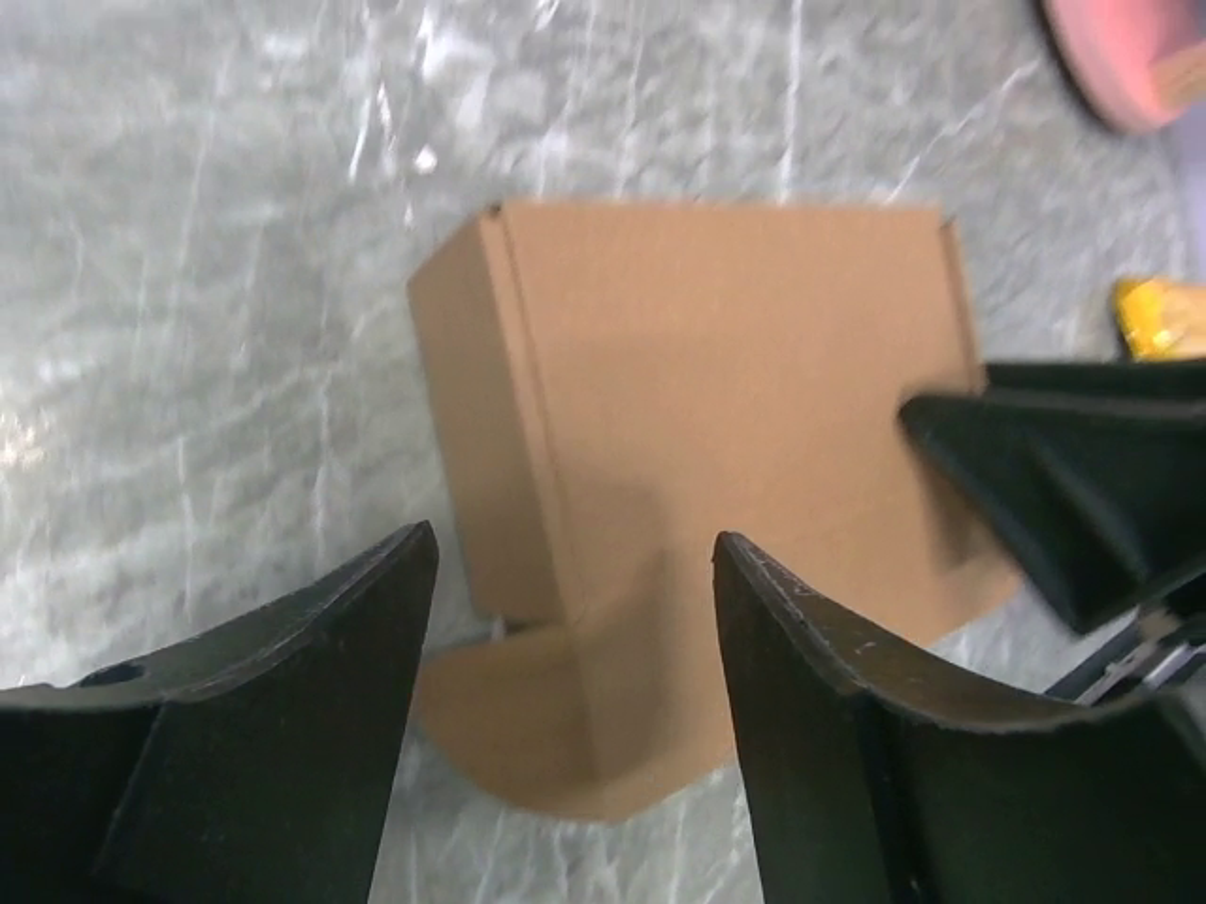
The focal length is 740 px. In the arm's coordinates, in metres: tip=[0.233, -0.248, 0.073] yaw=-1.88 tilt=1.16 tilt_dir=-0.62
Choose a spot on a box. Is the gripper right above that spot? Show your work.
Box: at (660, 377)
Spot straight below the gripper: (540, 546)
Gap right in the picture ≈ 0.028 m
Gap up in the picture ≈ 0.041 m
Picture right, in the arm's axes = (cos(yaw), sin(yaw)) = (cos(-1.88), sin(-1.88)) = (-0.304, -0.953)
Picture up, in the arm's axes = (-sin(yaw), cos(yaw)) = (0.953, -0.304)
Move = gap right * picture right + gap up * picture up = 0.028 * (-0.304, -0.953) + 0.041 * (0.953, -0.304) = (0.031, -0.039) m
Goal = tip + move = (0.233, -0.248) + (0.031, -0.039) = (0.264, -0.287) m
Length of the move = sqrt(0.031^2 + (-0.039)^2) = 0.050 m
Lined up (within 0.02 m)? 0.050 >= 0.02, so no
